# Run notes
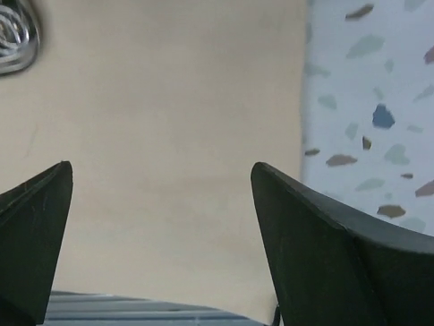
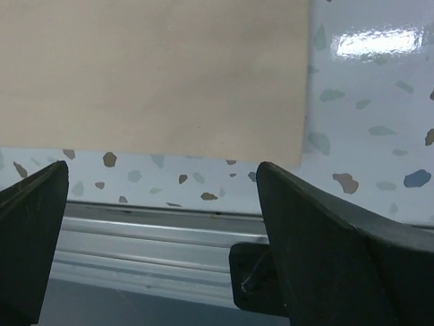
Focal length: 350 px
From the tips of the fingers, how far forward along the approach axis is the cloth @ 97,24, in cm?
12.8 cm
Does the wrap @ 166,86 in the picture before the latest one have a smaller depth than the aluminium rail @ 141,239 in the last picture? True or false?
true
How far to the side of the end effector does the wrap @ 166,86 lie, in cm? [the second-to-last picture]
0.3 cm right
